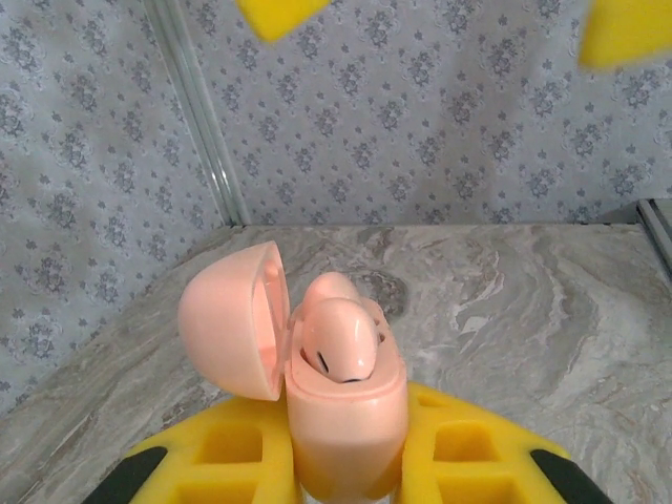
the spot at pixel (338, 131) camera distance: 28.3 in
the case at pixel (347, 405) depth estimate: 2.3 in
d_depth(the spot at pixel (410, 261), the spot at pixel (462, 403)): 20.2 in
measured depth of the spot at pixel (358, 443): 2.4 in
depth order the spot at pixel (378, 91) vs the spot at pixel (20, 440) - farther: the spot at pixel (378, 91)
